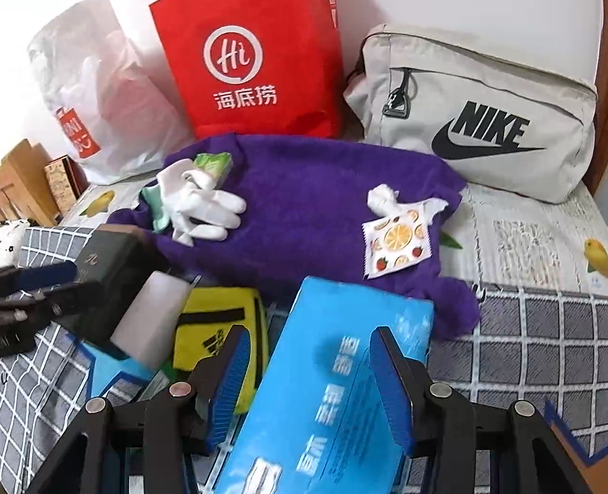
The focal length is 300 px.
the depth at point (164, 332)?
Somewhere near 21.6 cm.
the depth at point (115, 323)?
Somewhere near 22.7 cm.
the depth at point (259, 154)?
Somewhere near 39.4 cm.
